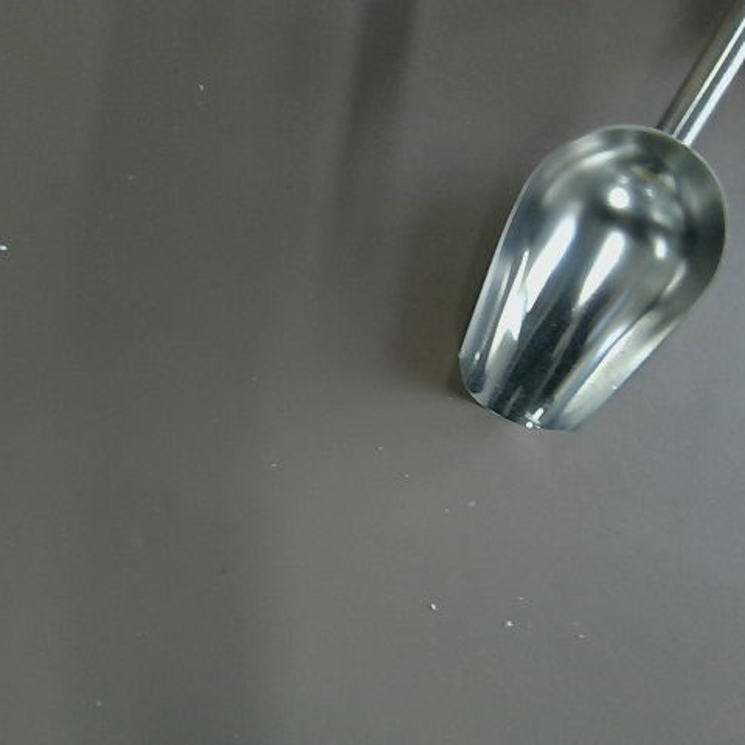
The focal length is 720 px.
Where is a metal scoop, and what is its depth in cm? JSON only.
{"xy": [612, 241], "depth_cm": 33.8}
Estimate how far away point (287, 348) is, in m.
0.356
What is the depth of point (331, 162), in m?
0.357
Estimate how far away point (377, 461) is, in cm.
35.8
